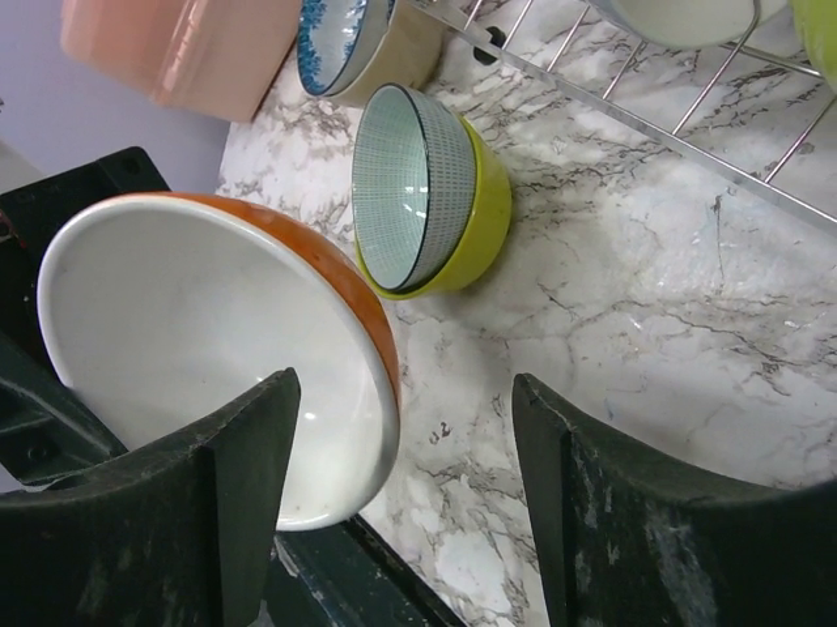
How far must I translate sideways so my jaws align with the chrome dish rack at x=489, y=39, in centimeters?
right by 5.3
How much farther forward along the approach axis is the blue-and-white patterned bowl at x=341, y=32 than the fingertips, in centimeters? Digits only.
35.4
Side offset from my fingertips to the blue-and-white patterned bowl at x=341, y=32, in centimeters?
left by 5.6
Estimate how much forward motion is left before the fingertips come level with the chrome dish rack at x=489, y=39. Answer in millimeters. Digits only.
283
